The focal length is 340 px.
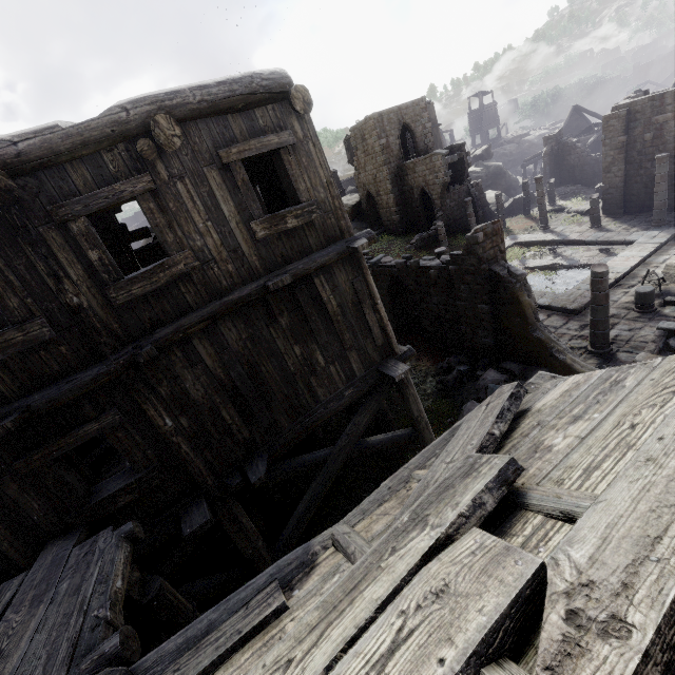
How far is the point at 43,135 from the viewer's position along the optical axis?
13.8ft

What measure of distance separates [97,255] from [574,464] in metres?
5.77

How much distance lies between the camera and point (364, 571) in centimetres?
191

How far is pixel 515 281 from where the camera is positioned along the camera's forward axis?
1083 centimetres

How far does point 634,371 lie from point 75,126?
672 centimetres

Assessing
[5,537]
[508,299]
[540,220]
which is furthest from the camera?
[540,220]

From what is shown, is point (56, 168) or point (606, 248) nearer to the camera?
point (56, 168)

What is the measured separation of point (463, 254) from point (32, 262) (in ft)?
36.4

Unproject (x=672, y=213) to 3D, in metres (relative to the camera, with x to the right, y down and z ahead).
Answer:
(21.13, -7.82, 21.30)

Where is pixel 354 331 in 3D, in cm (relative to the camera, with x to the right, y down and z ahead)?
(37, -12, 710)

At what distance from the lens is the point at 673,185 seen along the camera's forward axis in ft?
69.2

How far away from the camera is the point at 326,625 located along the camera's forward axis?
1.71 meters

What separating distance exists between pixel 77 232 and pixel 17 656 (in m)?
4.55

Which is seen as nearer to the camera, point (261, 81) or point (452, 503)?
point (452, 503)

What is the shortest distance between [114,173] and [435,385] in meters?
12.0

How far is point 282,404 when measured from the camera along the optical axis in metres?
6.48

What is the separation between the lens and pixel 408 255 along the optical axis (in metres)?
15.1

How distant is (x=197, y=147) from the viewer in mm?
5070

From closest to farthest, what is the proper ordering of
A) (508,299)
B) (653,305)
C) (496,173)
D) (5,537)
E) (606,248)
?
(5,537)
(508,299)
(653,305)
(606,248)
(496,173)

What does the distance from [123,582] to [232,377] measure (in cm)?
299

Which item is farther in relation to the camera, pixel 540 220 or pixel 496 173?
pixel 496 173

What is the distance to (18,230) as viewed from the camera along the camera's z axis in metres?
4.27

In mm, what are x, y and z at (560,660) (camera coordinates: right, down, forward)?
(674, 977, 1021)
